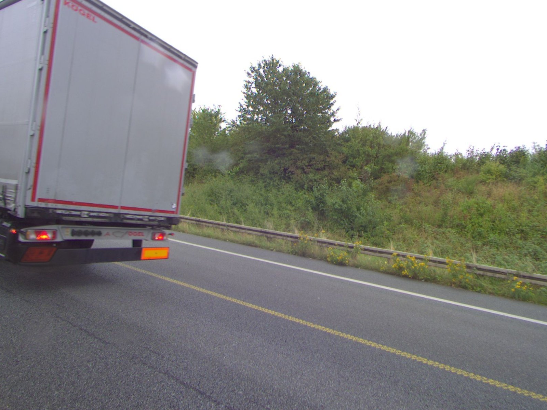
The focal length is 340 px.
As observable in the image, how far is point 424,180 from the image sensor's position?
65.6 feet

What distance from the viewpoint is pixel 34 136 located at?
161 inches

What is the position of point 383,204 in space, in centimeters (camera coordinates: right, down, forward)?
(602, -5, 1845)

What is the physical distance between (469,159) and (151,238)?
20280 millimetres

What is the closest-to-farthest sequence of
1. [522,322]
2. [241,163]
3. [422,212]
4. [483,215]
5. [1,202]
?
[1,202] → [522,322] → [483,215] → [422,212] → [241,163]

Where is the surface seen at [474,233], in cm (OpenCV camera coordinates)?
(902, 123, 1498)

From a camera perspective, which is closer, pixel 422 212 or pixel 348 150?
pixel 422 212

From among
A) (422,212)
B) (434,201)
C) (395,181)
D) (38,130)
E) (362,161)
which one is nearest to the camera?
(38,130)

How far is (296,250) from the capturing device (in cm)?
1340

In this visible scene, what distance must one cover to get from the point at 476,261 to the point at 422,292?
12.3ft

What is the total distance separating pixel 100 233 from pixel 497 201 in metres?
18.4

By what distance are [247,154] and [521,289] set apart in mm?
20084

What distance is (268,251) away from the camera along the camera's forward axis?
13298mm

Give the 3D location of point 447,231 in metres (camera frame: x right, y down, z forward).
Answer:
(8.05, 1.17, 15.46)

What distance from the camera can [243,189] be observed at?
2088 cm

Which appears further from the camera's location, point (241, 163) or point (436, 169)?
point (241, 163)

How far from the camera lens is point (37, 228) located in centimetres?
439

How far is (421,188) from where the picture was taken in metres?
18.9

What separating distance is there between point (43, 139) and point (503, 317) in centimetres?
855

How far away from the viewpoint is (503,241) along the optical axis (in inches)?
552

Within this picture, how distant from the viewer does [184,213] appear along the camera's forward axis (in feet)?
19.9

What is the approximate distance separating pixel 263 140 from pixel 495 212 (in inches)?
558

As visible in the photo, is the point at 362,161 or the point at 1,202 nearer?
the point at 1,202
